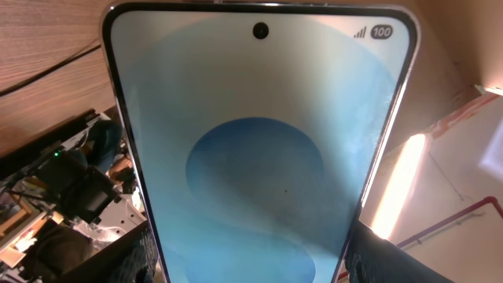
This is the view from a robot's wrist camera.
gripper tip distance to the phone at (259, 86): 57 millimeters
